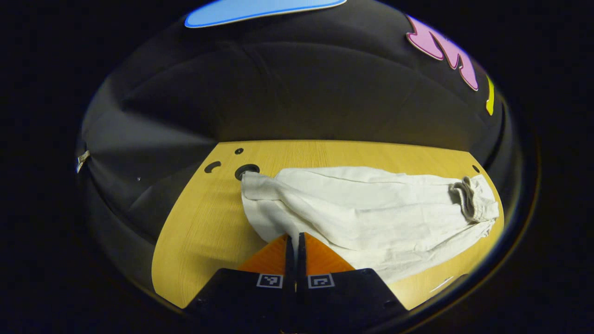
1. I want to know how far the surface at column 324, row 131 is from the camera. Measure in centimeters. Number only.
35.8
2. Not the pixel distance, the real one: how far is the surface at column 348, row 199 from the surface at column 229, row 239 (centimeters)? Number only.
20.3
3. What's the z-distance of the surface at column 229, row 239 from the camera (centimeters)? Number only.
18.3
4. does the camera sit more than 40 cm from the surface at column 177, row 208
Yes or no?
no
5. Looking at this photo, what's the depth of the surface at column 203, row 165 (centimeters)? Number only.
32.2
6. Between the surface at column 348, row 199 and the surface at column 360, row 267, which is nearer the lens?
surface at column 360, row 267
